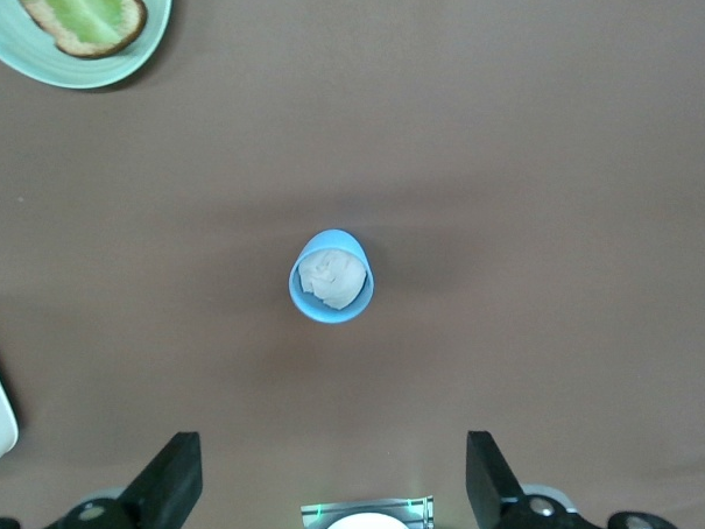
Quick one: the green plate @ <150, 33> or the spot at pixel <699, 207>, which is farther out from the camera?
The spot at pixel <699, 207>
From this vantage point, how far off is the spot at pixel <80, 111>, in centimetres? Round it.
47 cm
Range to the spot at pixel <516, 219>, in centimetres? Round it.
51 cm
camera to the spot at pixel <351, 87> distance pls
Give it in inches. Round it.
18 in
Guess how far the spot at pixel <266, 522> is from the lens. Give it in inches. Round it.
26 in
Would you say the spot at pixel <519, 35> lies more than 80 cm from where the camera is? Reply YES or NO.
NO
